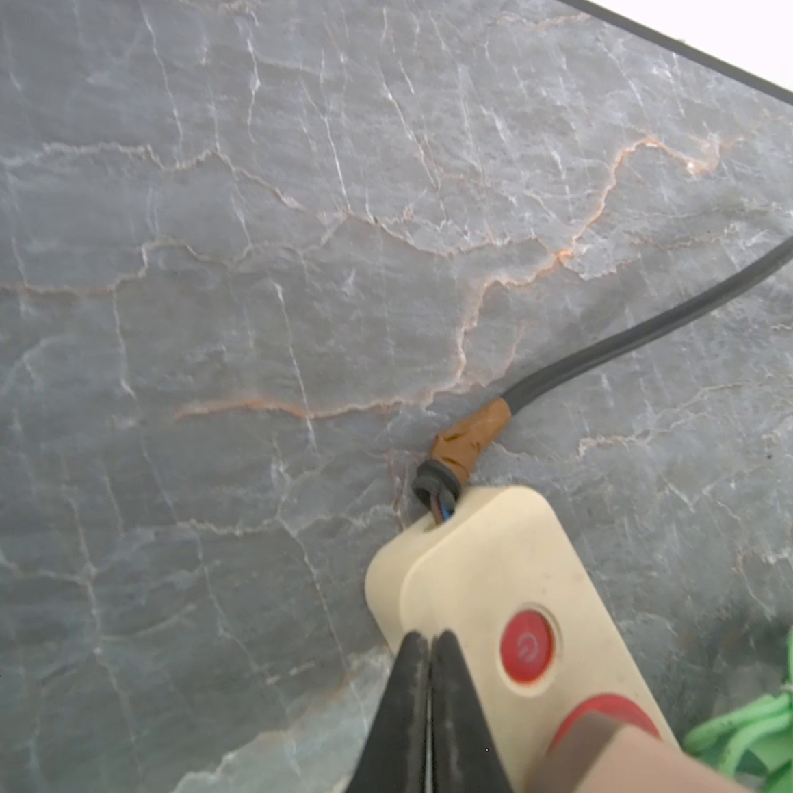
Measure the gap from the fingertips to the red button near column 529, row 640.
2.4 cm
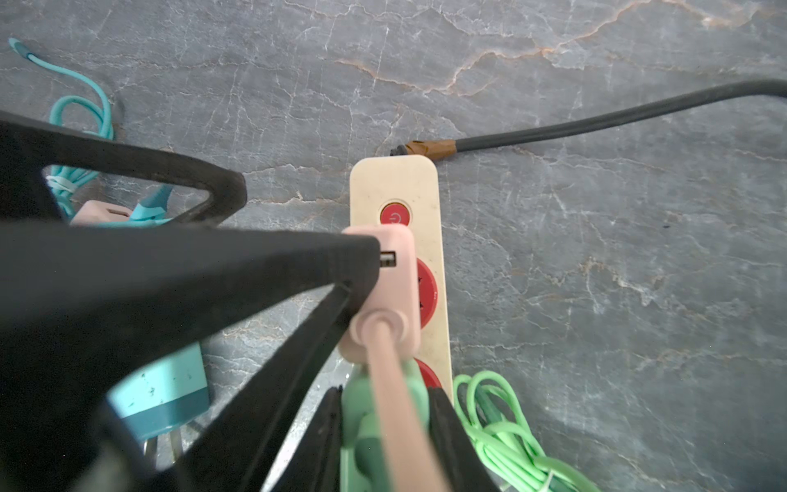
Measure the gap from the fingertips to the red button near column 394, row 214.
7.7 cm
